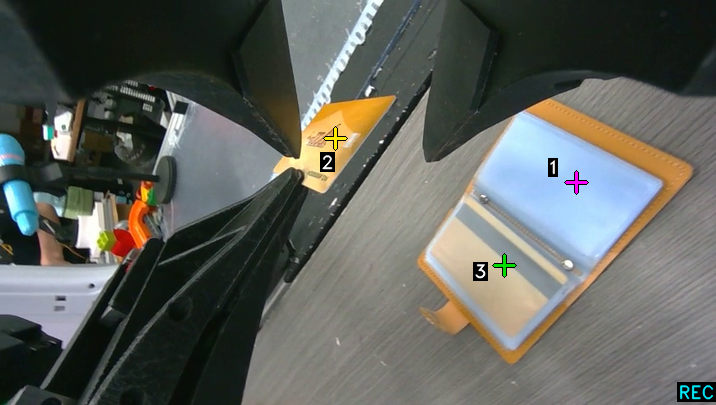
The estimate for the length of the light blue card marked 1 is 92 millimeters.
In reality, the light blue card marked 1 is 63 millimeters wide.
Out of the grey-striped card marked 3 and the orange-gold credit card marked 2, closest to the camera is the orange-gold credit card.
